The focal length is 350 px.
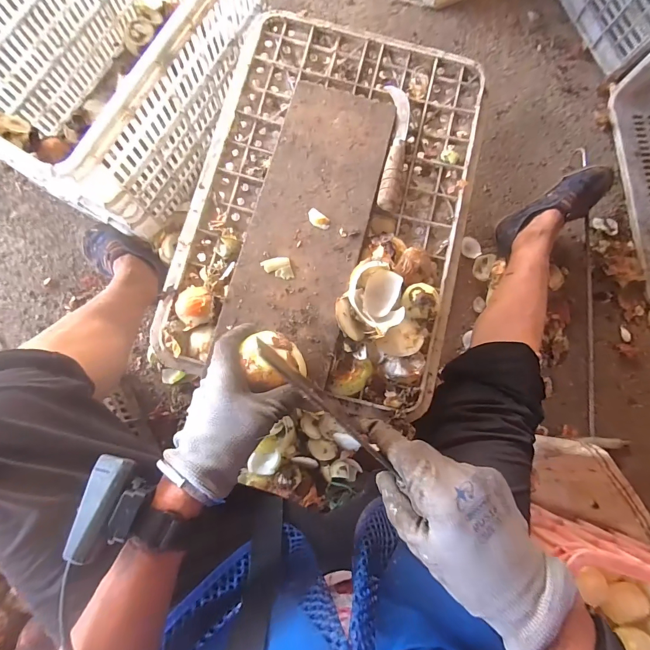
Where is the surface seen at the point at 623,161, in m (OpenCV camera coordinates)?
(0.643, -0.353, 0.754)

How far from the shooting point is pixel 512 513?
24.8 centimetres

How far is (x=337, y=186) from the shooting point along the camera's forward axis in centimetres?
42.1

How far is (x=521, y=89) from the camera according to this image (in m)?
0.779

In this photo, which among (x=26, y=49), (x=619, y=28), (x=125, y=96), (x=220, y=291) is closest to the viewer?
(x=220, y=291)

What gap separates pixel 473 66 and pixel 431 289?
318 millimetres

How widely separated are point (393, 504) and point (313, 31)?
22.54 inches

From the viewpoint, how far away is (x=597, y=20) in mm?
743

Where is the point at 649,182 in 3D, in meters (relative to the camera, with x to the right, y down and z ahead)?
(0.701, -0.308, 0.757)

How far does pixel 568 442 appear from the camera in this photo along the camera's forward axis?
2.075 ft

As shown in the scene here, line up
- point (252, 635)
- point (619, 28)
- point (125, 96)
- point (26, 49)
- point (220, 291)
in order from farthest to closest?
point (619, 28), point (26, 49), point (125, 96), point (220, 291), point (252, 635)

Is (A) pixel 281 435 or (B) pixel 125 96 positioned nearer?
(B) pixel 125 96

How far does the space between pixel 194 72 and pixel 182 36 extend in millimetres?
54

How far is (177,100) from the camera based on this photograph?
544 mm

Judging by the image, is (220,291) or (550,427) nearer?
(220,291)

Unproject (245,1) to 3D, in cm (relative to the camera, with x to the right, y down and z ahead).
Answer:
(-12.5, -51.2, 55.4)

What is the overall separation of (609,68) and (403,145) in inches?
27.38

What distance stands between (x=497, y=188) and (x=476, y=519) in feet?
2.395

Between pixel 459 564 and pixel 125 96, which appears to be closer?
pixel 459 564

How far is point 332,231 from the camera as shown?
0.417 metres

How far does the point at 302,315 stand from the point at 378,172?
0.669 ft

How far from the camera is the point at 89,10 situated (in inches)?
25.28

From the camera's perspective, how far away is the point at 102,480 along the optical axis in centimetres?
26.7
